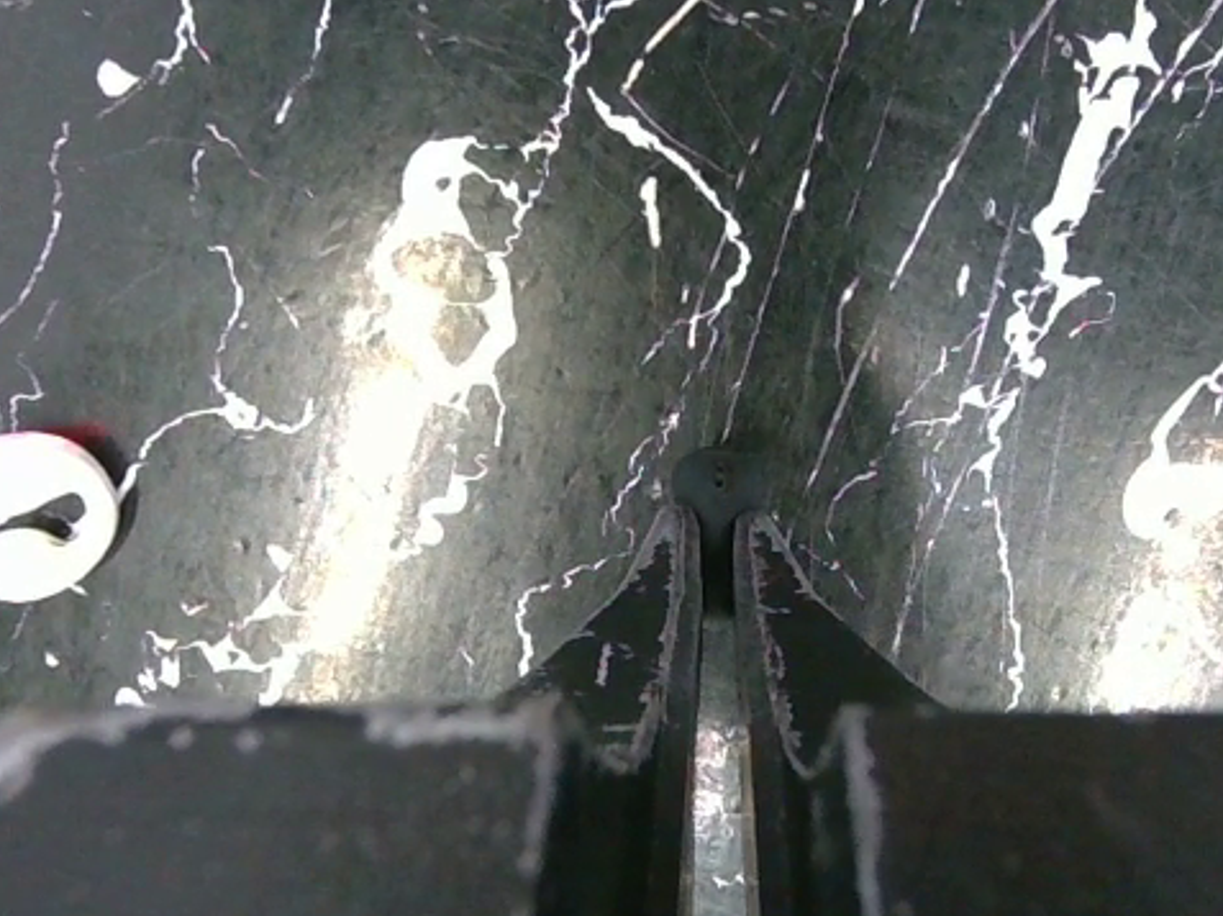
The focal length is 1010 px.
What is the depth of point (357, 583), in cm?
17.2
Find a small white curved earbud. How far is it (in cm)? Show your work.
Pixel: (11, 473)
Opposite edges: (18, 433), (55, 593)
Span in the image = √((55 − 18)² + (593 − 433)²) = 164 px
Real span ≈ 2.8 cm
Depth = focal length × real span / span in the image = 1010 × 2.8 / 164 = 17.2 cm
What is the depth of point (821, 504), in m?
0.17
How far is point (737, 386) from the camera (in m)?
0.17
